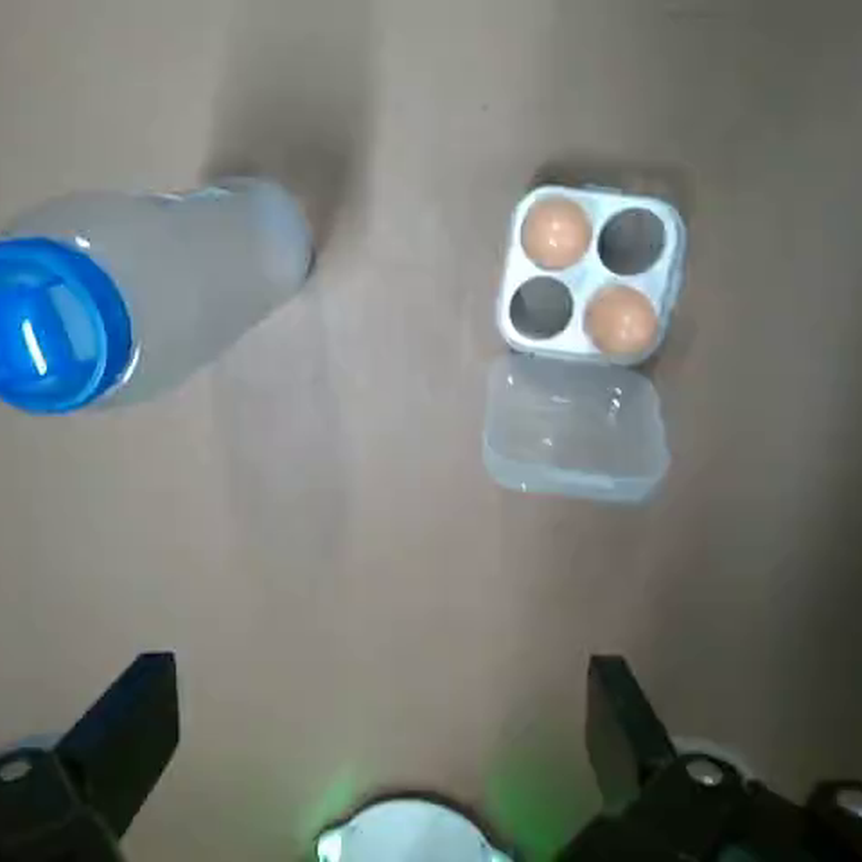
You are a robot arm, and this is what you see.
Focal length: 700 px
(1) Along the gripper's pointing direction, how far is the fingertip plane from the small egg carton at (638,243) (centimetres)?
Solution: approx. 29 centimeters
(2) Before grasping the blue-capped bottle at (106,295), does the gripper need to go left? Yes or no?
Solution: yes
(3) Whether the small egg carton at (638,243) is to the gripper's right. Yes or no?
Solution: yes
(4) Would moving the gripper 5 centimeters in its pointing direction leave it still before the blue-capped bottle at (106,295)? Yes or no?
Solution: yes
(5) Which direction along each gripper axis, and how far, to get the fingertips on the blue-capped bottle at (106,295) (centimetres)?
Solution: 11 centimeters to the left, 9 centimeters up and 10 centimeters forward
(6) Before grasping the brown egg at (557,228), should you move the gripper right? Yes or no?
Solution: yes
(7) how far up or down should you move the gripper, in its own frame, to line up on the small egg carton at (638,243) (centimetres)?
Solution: 14 centimeters up
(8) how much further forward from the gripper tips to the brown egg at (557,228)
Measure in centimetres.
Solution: approx. 27 centimeters
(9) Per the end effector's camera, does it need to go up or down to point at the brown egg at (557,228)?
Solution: up
